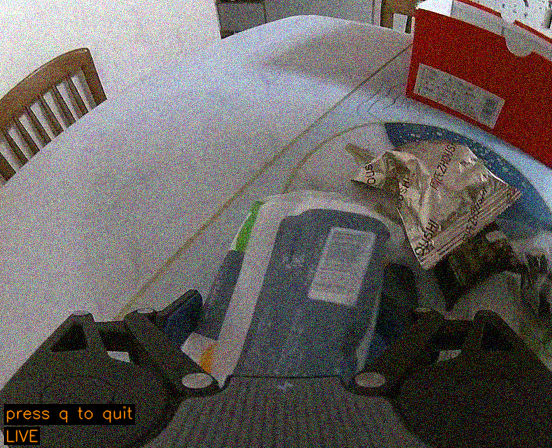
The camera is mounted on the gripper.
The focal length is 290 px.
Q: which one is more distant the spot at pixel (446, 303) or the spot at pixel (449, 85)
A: spot at pixel (449, 85)
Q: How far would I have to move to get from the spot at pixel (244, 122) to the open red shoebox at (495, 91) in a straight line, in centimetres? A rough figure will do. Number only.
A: 26
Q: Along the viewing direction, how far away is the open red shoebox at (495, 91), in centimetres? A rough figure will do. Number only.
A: 20
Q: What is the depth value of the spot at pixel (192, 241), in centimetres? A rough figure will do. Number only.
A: 21
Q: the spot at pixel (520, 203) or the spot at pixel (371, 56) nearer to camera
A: spot at pixel (520, 203)
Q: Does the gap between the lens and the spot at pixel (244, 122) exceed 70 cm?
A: Nope
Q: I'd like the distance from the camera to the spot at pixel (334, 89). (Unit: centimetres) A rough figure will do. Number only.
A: 32
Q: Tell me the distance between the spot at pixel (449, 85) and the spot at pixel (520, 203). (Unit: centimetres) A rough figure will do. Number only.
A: 13
